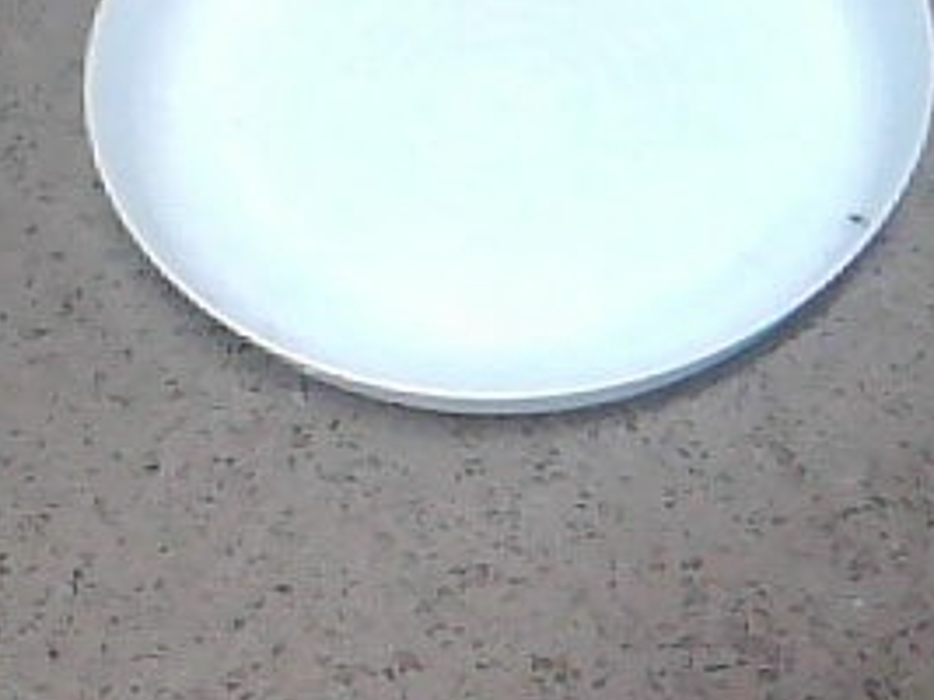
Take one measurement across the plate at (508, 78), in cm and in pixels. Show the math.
Real size ≈ 18.2 cm
Edge pixels: (85, 85), (932, 85)
Apparent size = 932 - 85 = 847 px
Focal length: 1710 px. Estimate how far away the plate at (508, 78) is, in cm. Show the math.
Depth = focal length * real size / apparent size = 1710 * 18.2 / 847 = 36.7 cm
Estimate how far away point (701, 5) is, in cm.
39.6
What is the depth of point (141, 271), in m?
0.372
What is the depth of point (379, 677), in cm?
32.2
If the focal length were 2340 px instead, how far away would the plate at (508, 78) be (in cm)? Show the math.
Depth = focal length * real size / apparent size = 2340 * 18.2 / 847 = 50.3 cm
